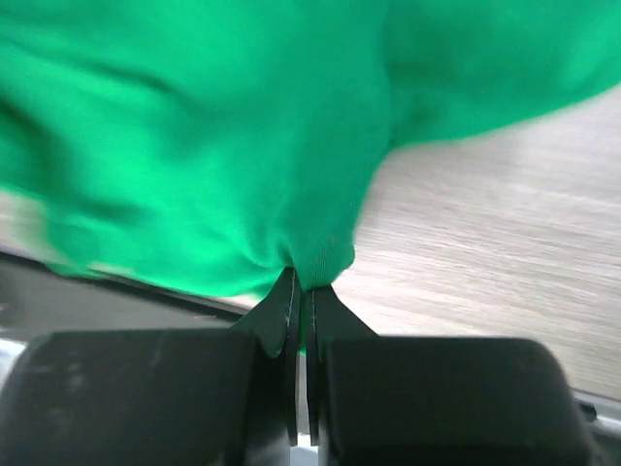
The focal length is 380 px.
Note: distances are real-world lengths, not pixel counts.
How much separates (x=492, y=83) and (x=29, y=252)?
0.357 m

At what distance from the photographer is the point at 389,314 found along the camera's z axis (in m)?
0.239

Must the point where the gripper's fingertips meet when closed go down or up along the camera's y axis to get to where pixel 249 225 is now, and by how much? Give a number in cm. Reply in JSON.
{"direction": "up", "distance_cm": 2.2}

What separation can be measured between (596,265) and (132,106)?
260 millimetres

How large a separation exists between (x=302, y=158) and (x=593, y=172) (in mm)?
132

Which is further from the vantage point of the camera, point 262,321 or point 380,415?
point 262,321

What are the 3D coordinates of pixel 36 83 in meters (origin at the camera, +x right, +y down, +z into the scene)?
(-0.166, -0.090, 0.227)

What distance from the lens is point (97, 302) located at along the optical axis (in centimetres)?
31.6

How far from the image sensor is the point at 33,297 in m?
0.340

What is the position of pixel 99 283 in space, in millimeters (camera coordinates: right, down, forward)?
(-172, 42, 305)

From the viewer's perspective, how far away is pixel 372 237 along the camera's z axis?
8.47 inches

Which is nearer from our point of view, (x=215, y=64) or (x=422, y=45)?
(x=422, y=45)

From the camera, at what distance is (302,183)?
191mm

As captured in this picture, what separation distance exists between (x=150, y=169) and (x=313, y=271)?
0.148 m

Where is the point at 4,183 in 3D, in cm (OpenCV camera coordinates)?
(-21.4, -3.4, 26.1)

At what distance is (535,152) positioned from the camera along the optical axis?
0.170m

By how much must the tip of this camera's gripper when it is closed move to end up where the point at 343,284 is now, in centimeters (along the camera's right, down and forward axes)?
(2.3, 1.5, 8.9)

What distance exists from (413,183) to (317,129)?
56 millimetres

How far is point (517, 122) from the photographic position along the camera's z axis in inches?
6.50

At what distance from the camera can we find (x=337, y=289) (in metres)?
0.241

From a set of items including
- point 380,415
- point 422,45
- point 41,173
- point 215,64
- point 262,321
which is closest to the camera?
point 380,415

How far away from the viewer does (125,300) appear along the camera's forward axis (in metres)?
0.303

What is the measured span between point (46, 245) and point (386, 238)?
0.264 metres

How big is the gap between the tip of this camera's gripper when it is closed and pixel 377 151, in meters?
0.076

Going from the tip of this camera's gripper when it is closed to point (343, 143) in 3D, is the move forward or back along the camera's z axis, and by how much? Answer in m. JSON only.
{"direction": "forward", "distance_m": 0.033}

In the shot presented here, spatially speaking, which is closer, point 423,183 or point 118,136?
point 423,183

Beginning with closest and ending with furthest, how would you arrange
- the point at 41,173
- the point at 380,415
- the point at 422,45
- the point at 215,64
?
1. the point at 380,415
2. the point at 422,45
3. the point at 215,64
4. the point at 41,173
